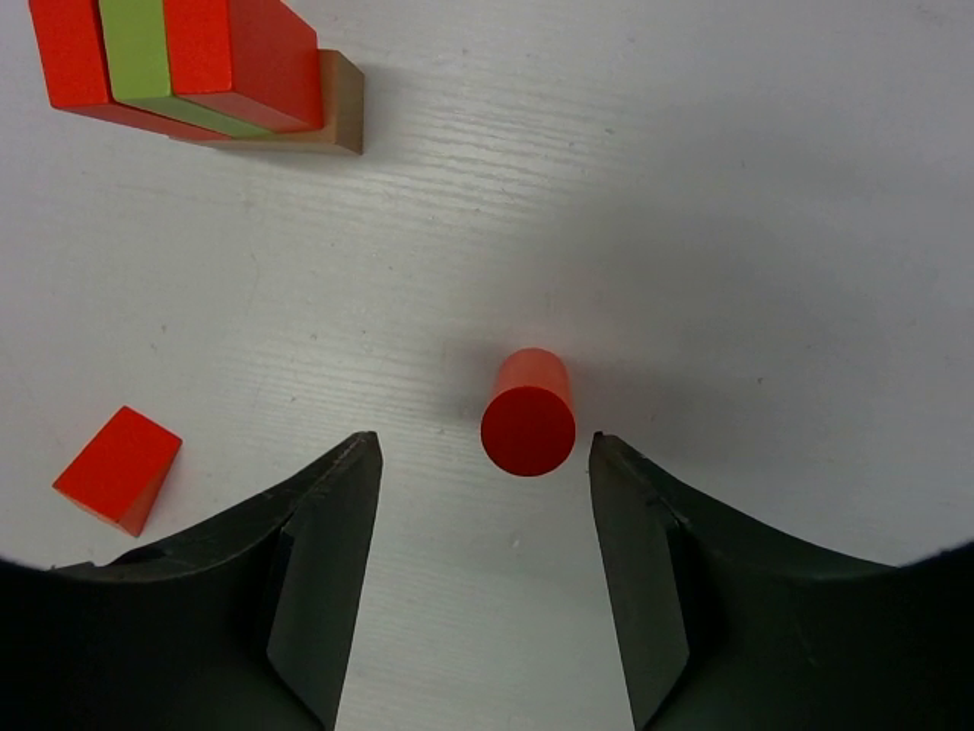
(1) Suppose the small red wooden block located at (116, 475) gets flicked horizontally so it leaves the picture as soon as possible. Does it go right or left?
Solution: left
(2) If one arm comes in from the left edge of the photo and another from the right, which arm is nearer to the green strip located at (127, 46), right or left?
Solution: left
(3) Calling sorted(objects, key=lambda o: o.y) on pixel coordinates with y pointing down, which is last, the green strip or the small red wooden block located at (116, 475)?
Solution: the small red wooden block
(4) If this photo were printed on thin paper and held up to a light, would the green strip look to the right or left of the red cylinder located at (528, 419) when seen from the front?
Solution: left
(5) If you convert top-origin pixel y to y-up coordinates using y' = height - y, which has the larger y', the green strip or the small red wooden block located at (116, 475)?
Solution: the green strip
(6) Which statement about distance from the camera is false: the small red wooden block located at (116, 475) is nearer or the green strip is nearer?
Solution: the small red wooden block is nearer
